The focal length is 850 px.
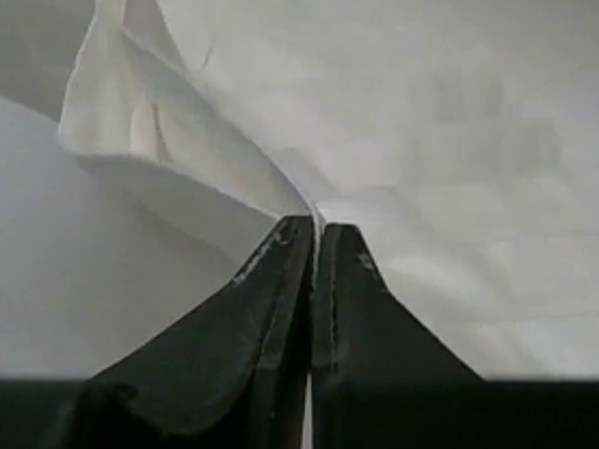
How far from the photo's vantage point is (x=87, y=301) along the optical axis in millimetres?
606

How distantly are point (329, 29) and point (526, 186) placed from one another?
0.645 feet

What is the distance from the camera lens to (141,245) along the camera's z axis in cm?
61.4

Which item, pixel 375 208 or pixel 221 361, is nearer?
pixel 221 361

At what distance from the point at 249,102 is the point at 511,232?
8.43 inches

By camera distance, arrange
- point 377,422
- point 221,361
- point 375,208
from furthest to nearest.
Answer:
point 375,208
point 221,361
point 377,422

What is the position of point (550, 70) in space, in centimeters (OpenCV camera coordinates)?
(18.2, -11.2, 59.7)

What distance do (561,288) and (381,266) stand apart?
117mm

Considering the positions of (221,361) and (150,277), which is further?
(150,277)

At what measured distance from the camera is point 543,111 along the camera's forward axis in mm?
585

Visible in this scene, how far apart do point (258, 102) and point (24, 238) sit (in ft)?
0.65

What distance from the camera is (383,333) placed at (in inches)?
3.82

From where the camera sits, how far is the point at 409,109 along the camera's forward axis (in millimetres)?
611

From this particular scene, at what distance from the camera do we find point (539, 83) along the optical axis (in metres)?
0.59

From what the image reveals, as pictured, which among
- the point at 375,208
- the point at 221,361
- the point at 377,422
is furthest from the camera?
the point at 375,208

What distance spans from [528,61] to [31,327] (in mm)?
401

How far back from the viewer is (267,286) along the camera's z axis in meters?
0.12

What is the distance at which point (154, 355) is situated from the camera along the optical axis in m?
0.09

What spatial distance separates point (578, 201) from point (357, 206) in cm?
14.9

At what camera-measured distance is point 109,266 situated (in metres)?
0.61

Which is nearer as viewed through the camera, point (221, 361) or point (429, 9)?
point (221, 361)

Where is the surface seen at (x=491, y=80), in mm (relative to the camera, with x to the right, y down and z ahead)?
(141, -105, 605)

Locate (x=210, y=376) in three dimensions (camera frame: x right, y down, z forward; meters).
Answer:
(-0.008, 0.015, 0.085)
